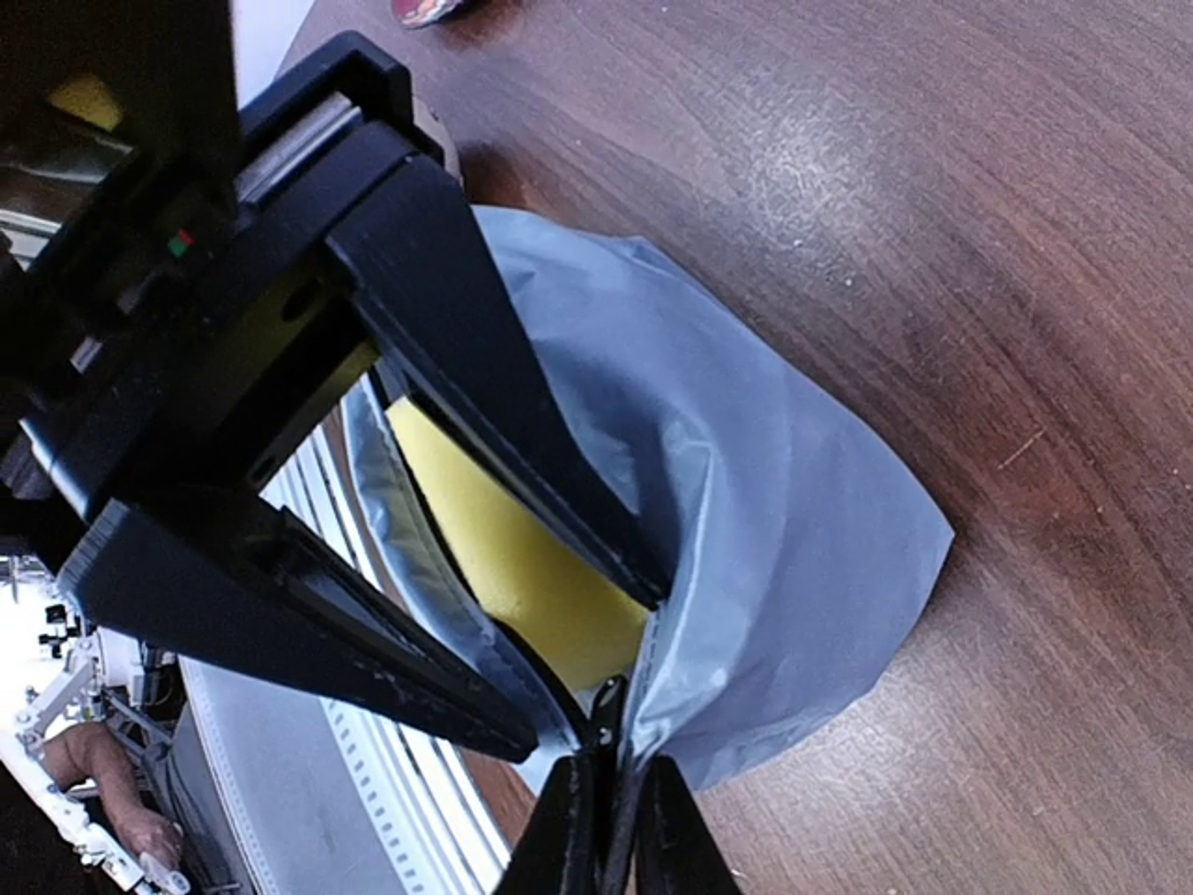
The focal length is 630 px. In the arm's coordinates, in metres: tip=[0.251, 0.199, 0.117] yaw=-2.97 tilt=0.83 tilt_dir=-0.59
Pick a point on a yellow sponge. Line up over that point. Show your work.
Yellow sponge: pixel (524, 577)
Spot straight below the gripper: (836, 654)
Error right in the picture ≈ -0.027 m
Error up in the picture ≈ 0.032 m
Picture right, in the arm's axes = (cos(yaw), sin(yaw)) = (cos(-2.97), sin(-2.97)) = (-0.985, -0.171)
Picture up, in the arm's axes = (-sin(yaw), cos(yaw)) = (0.171, -0.985)
Move = error right * picture right + error up * picture up = -0.027 * (-0.985, -0.171) + 0.032 * (0.171, -0.985) = (0.032, -0.027) m
Target = tip + move = (0.251, 0.199) + (0.032, -0.027) = (0.283, 0.172) m
Distance to move = sqrt(0.032^2 + (-0.027)^2) = 0.042 m
Lined up before moving (within 0.02 m)? 0.042 >= 0.02, so no
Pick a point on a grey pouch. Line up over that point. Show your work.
Grey pouch: pixel (802, 539)
Spot straight below the gripper: (836, 654)
Error right in the picture ≈ 0.022 m (measured in the arm's xy plane; from this camera angle, the point appears left of the landing spot)
Error up in the picture ≈ 0.039 m
Picture right, in the arm's axes = (cos(yaw), sin(yaw)) = (cos(-2.97), sin(-2.97)) = (-0.985, -0.171)
Picture up, in the arm's axes = (-sin(yaw), cos(yaw)) = (0.171, -0.985)
Move = error right * picture right + error up * picture up = 0.022 * (-0.985, -0.171) + 0.039 * (0.171, -0.985) = (-0.015, -0.042) m
Target = tip + move = (0.251, 0.199) + (-0.015, -0.042) = (0.236, 0.157) m
Distance to move = sqrt((-0.015)^2 + (-0.042)^2) = 0.045 m
Lined up before moving (within 0.02 m)? 0.045 >= 0.02, so no
